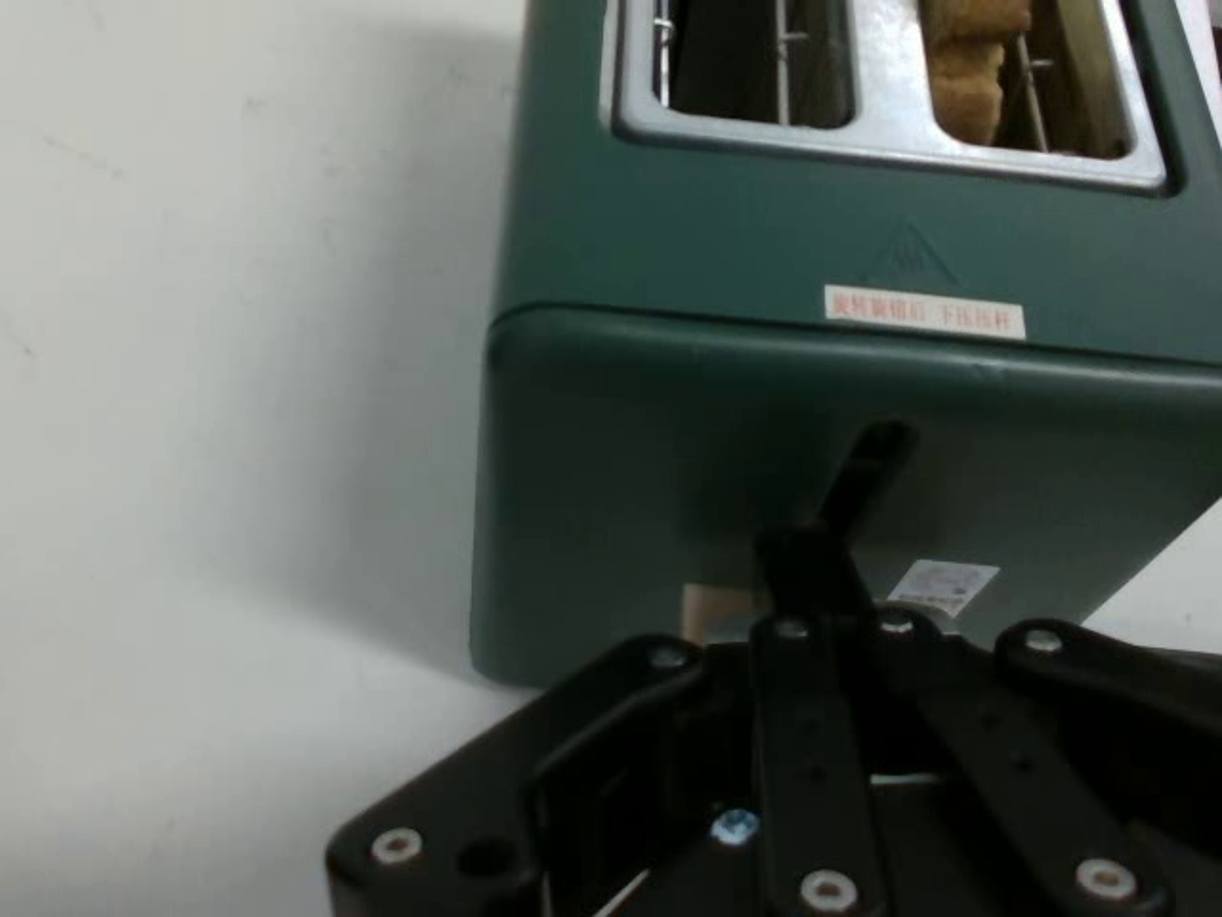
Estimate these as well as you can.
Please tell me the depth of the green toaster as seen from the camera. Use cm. Around 17.3 centimeters
